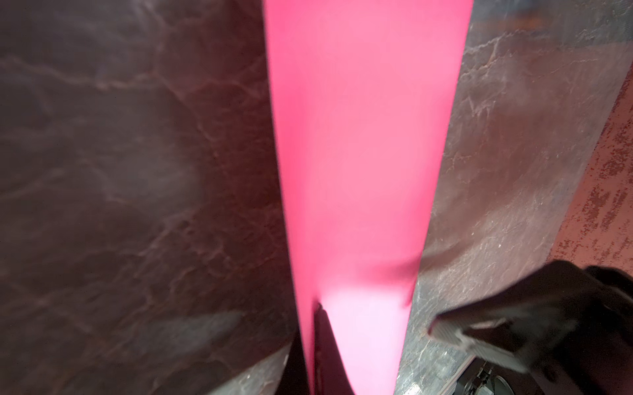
Prompt: Does the camera see pixel (460, 232) from a shorter distance than pixel (312, 315)? True or false?
Response: False

Prompt: So is pixel (536, 272) further from the camera than 5cm, would you say? True or false?
Response: True

Prompt: What's the distance to pixel (449, 93) from the camera position?
Response: 10.6cm

Prompt: Compare the depth of pixel (75, 301) and pixel (515, 40); which is closer to the camera?
Response: Pixel (75, 301)

Prompt: Tell me how far it is between pixel (536, 272) and pixel (515, 40).
Response: 12.3cm

Prompt: how far apart pixel (75, 301) and pixel (312, 315)
Response: 7.0cm

Prompt: how far away is pixel (248, 297) from the camera in this shot
Response: 7.6cm

